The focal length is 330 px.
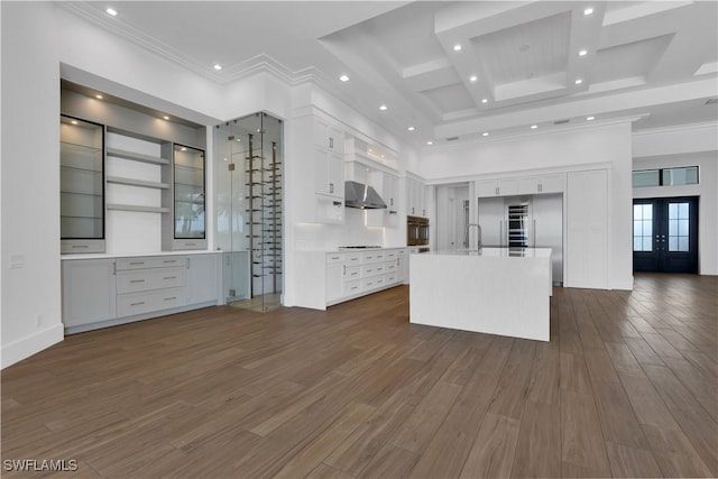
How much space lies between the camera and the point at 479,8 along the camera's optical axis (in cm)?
367

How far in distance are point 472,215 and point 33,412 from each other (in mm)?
7734

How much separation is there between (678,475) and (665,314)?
3.98 meters

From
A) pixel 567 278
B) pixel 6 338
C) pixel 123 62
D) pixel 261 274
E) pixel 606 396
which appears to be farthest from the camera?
pixel 567 278

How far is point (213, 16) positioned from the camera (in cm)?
361

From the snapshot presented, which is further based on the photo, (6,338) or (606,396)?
(6,338)

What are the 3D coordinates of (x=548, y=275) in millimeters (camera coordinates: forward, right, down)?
(3365, 1933, 367)

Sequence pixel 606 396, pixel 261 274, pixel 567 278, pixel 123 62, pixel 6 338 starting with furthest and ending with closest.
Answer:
pixel 567 278 → pixel 261 274 → pixel 123 62 → pixel 6 338 → pixel 606 396

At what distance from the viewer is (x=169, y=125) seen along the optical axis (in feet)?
16.4

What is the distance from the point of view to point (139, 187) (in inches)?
185

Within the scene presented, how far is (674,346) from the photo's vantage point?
10.3ft

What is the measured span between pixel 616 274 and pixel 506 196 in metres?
2.61

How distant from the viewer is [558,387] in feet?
7.52

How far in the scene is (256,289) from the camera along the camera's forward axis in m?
5.38

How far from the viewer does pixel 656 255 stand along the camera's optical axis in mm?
9398

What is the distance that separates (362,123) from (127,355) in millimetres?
5099

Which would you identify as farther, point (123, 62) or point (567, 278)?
point (567, 278)

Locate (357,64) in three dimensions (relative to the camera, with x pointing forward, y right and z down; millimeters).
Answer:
(4809, -25, -2558)

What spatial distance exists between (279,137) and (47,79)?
8.57ft

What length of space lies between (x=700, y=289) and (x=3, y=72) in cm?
1041

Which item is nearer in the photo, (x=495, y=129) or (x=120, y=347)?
(x=120, y=347)

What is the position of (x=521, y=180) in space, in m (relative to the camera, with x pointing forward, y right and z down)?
(7.32, 3.60, -1.32)

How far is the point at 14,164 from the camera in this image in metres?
2.85
